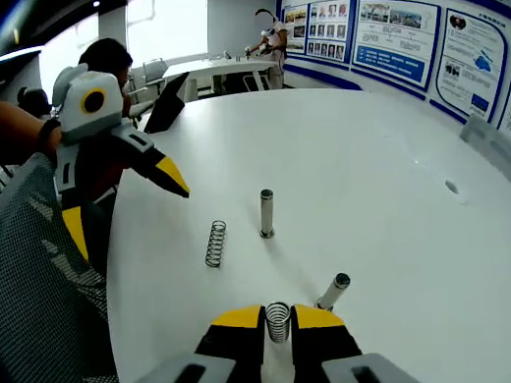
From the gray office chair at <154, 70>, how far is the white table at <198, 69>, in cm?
248.0 centimetres
